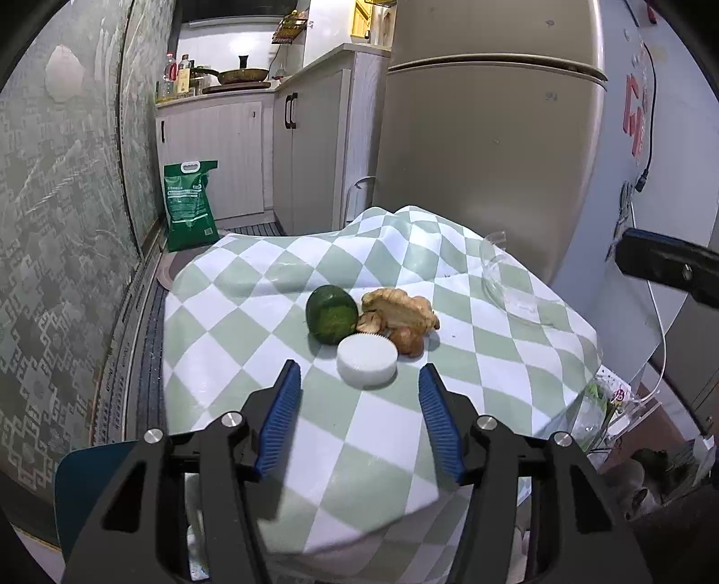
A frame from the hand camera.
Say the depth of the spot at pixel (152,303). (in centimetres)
78.7 cm
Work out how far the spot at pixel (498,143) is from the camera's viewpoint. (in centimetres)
26.0 cm
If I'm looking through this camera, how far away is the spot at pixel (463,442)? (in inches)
2.8 in
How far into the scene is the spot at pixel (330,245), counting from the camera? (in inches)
8.2 in
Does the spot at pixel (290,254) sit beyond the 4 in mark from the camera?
yes
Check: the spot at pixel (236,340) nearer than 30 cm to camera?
yes
